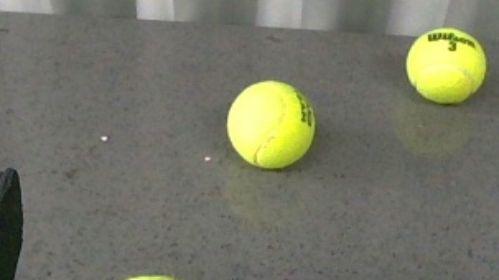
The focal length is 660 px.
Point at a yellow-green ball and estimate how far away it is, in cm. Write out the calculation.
Pixel: (447, 58)
Edges: (407, 65), (485, 65)
Span in pixels = 485 - 407 = 78 px
Real span ≈ 6.6 cm
Depth = focal length · real span / span in pixels = 660 · 6.6 / 78 = 55.8 cm
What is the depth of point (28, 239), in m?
0.437
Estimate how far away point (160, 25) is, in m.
0.705
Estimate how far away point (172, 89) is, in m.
0.600
